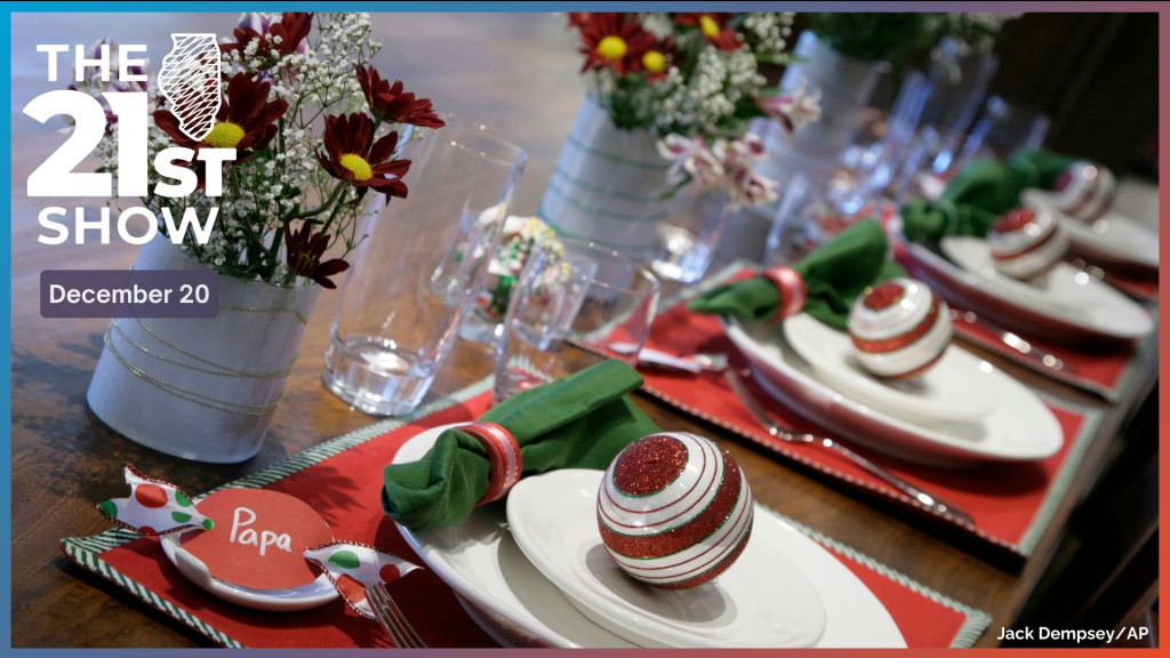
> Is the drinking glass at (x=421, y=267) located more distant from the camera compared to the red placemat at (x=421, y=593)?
yes
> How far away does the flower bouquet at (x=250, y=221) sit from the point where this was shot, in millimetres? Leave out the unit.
877
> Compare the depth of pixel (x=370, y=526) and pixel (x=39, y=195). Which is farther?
pixel (x=39, y=195)
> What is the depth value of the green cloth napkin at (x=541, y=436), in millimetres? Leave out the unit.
936
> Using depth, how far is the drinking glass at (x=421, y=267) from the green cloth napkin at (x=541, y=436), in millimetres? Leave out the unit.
156
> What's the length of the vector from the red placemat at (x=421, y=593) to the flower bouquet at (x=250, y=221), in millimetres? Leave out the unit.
200
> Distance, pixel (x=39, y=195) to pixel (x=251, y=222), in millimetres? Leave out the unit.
235
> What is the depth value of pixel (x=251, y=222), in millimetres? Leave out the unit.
878
